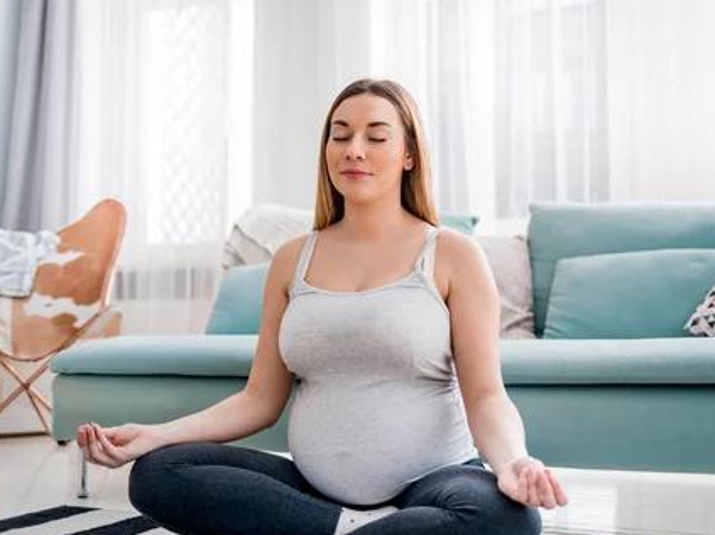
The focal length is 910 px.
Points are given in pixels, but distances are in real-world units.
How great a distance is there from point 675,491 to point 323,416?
147 centimetres

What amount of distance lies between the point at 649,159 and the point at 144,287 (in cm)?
227

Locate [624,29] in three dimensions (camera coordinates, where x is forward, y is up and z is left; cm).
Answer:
(328, 87, -97)

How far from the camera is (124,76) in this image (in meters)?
4.26

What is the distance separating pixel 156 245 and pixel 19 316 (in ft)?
2.99

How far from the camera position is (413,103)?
1.59 metres

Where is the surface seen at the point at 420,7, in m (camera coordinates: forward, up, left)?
(3.66, 1.05, -0.25)

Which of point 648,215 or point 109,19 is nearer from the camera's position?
point 648,215

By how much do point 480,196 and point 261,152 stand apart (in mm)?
1049

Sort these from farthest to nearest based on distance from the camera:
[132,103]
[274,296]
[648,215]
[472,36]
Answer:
[132,103]
[472,36]
[648,215]
[274,296]

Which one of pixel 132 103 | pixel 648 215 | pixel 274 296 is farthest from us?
pixel 132 103

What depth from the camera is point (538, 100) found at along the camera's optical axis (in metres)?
3.41

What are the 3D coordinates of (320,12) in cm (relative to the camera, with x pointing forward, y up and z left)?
(390, 109, 16)

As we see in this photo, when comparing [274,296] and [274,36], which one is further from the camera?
[274,36]

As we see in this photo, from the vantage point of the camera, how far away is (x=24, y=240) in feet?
11.4

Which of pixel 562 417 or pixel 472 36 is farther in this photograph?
pixel 472 36

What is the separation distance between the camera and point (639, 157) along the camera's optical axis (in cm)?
323

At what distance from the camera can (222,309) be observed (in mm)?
2699

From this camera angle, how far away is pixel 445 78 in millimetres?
3602

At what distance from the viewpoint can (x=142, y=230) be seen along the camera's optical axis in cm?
417

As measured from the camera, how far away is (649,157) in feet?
10.6

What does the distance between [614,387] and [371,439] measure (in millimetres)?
708

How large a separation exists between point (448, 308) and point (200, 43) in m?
2.95
